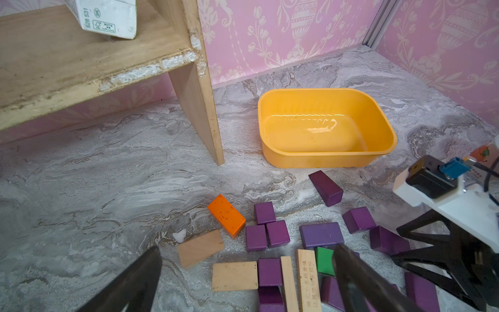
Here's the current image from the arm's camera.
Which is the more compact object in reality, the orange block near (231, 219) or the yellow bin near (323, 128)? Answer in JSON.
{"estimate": "orange block"}
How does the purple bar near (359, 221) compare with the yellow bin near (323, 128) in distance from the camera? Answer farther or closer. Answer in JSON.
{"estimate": "closer"}
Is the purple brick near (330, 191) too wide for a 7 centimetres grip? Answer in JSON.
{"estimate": false}
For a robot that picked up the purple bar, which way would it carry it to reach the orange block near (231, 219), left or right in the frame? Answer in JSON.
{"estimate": "left"}
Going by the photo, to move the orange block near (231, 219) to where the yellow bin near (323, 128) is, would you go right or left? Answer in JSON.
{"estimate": "right"}
